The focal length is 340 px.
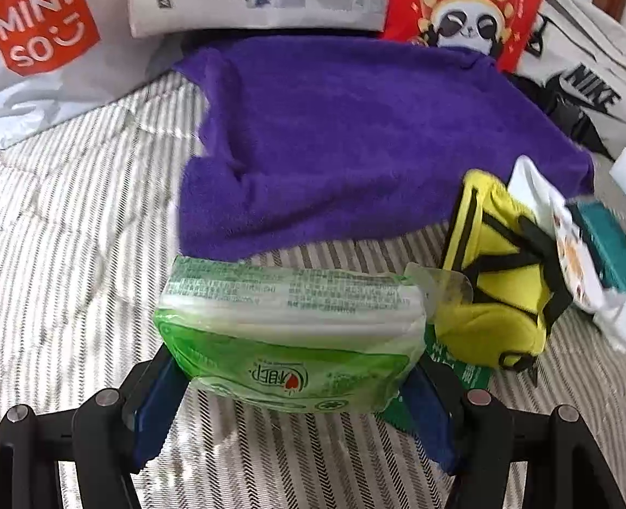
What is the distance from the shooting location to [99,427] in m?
0.056

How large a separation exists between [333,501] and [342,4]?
39.3cm

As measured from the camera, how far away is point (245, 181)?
15.6 centimetres

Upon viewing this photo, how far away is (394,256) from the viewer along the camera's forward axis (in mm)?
195

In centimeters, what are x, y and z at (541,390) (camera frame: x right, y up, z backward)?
(13.9, -8.2, -15.4)

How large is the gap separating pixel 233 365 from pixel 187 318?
0.66 inches

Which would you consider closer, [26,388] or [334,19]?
[26,388]

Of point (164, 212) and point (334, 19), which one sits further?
point (334, 19)

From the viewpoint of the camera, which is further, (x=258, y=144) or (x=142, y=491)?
(x=258, y=144)

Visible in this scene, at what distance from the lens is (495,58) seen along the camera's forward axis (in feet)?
1.138

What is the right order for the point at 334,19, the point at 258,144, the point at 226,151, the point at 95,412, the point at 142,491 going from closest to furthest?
the point at 95,412
the point at 142,491
the point at 226,151
the point at 258,144
the point at 334,19

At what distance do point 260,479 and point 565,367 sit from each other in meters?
0.193

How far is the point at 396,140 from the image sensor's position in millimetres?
252

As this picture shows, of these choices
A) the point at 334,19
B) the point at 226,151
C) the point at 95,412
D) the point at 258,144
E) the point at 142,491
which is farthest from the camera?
the point at 334,19

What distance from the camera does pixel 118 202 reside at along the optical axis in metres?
0.193

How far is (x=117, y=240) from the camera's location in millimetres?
178

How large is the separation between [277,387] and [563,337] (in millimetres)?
203

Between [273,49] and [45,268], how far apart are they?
0.878 ft

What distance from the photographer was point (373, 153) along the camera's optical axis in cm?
23.8

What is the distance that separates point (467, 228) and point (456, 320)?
5.4 cm

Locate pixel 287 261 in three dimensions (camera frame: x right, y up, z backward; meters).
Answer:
(-0.014, -0.004, -0.184)

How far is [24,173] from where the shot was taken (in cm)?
19.7

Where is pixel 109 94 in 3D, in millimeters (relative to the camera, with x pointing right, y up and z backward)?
(-189, 149, -244)
